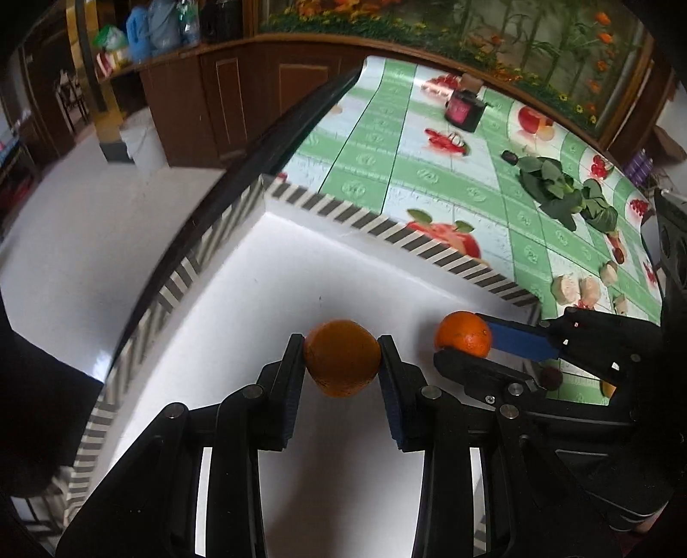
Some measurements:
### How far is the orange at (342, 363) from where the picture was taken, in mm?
approx. 100 mm

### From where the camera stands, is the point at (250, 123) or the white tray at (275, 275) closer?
the white tray at (275, 275)

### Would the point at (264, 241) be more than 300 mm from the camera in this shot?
no

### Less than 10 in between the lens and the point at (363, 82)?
no

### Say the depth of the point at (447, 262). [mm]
approx. 170 mm

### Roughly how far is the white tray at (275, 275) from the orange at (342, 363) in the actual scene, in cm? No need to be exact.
approx. 10 cm

